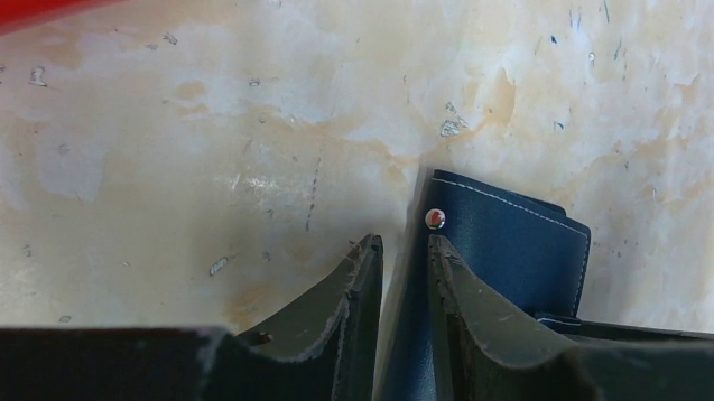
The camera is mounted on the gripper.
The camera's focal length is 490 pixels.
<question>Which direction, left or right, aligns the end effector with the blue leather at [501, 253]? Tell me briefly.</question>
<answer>Aligning the TCP with the blue leather at [501, 253] requires a shift to the right.</answer>
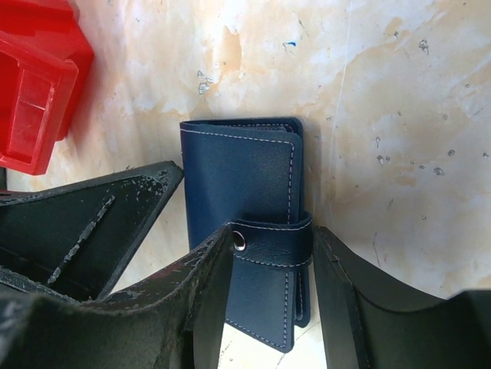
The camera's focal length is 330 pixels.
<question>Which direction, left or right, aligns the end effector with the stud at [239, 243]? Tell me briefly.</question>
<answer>Aligning the TCP with the stud at [239, 243] requires a shift to the left.</answer>
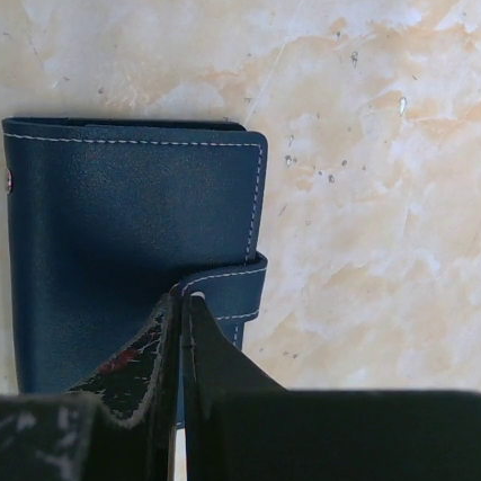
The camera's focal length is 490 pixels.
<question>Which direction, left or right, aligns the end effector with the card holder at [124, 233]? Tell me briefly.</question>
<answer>Aligning the TCP with the card holder at [124, 233] requires a shift to the left.</answer>
